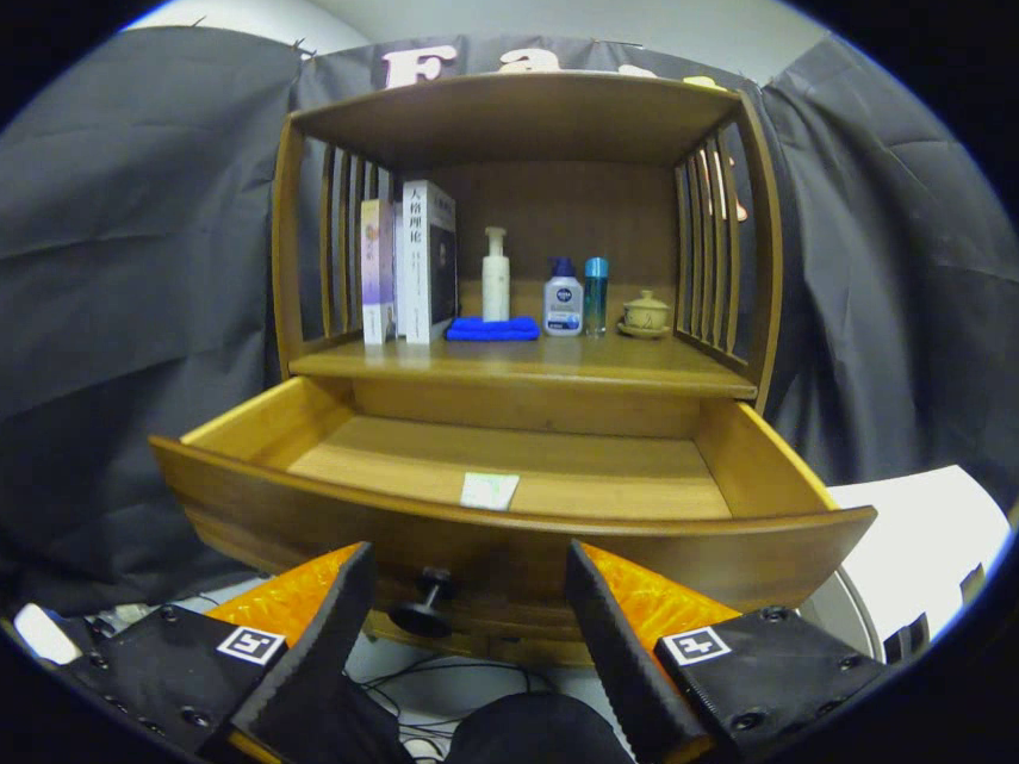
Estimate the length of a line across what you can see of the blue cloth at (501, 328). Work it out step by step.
Real span ≈ 13.3 cm
Opposite edges: (447, 328), (538, 328)
Span in pixels = 538 − 447 = 91 px
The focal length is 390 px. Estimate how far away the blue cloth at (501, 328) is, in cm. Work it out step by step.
Depth = focal length × real span ÷ span in pixels = 390 × 13.3 ÷ 91 = 57.0 cm
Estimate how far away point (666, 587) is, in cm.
9.9
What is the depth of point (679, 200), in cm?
53.7
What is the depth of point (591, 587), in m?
0.109
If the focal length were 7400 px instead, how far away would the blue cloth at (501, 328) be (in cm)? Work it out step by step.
Depth = focal length × real span ÷ span in pixels = 7400 × 13.3 ÷ 91 = 1081.5 cm
